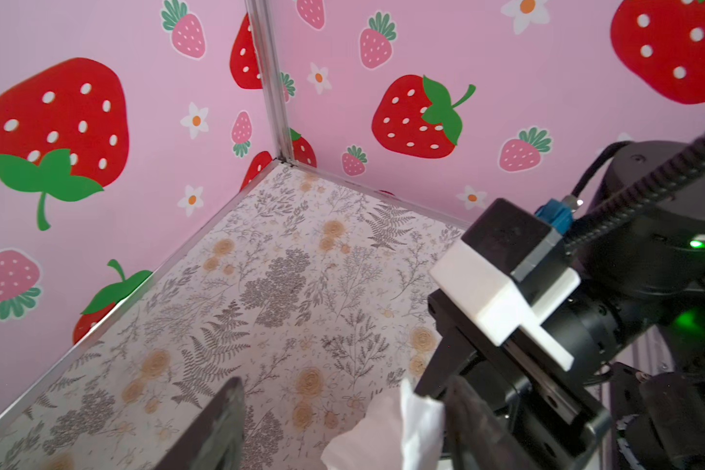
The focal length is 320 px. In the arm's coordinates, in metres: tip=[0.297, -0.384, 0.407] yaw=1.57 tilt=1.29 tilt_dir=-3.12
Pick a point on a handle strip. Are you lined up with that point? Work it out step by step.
Handle strip: pixel (394, 430)
Spot straight below the gripper: below the picture
Error right in the picture ≈ 0.013 m
Error up in the picture ≈ -0.011 m (as if seen from straight overhead; perspective puts the point's pixel above the landing spot)
Picture right, in the arm's axes = (cos(yaw), sin(yaw)) = (cos(1.57), sin(1.57)) = (0.001, 1.000)
Picture up, in the arm's axes = (-sin(yaw), cos(yaw)) = (-1.000, 0.001)
Move = error right × picture right + error up × picture up = 0.013 × (0.001, 1.000) + (-0.011) × (-1.000, 0.001) = (0.011, 0.013) m
Target = tip + move = (0.297, -0.384) + (0.011, 0.013) = (0.308, -0.371) m
Length of the move = √(0.011² + 0.013²) = 0.017 m
Lined up (within 0.02 m)? 0.017 < 0.02, so yes
